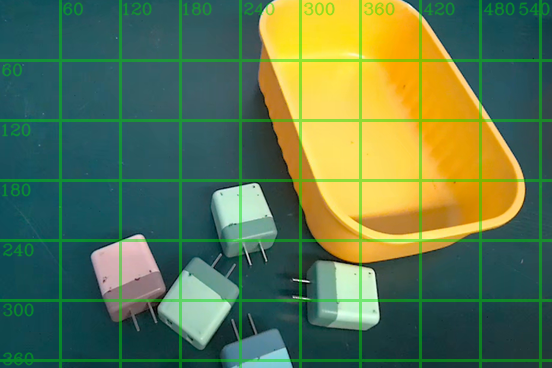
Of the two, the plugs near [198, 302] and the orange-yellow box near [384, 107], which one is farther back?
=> the orange-yellow box
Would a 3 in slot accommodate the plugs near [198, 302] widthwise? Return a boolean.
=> true
